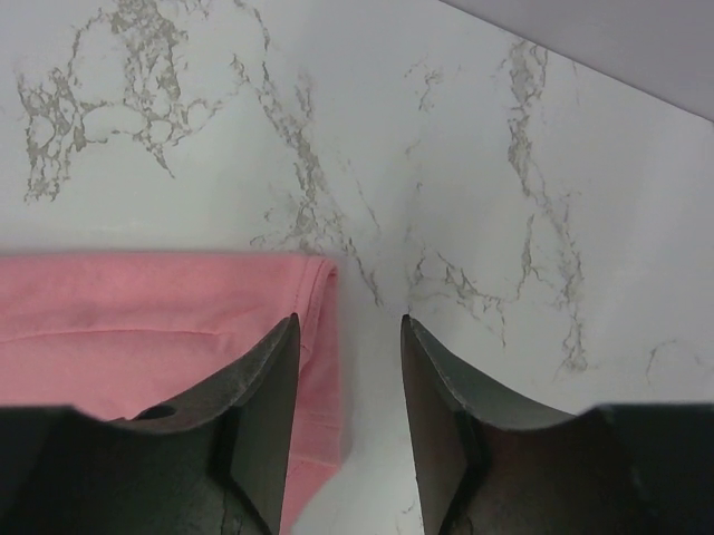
- Along the viewing direction, how far away is the spot at pixel (345, 379)? Measure in m. Just the number.
= 0.186
- does the spot at pixel (475, 235) sit further than 0.1 metres away from the lens
(yes/no)
= Yes.
- What distance is the spot at pixel (89, 51) from the camera at? Measure in m. Just the number.
= 0.172
- What's the camera depth reading for the spot at pixel (571, 130)? Measure in m. Just the number.
= 0.195
